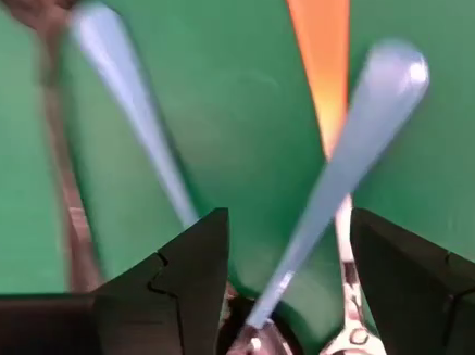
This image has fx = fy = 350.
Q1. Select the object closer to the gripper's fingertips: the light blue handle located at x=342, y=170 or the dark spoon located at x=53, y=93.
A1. The light blue handle

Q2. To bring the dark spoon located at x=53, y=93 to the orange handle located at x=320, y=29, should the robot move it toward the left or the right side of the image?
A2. Right

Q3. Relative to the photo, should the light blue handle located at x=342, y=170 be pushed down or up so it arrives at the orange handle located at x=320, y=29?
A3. Up

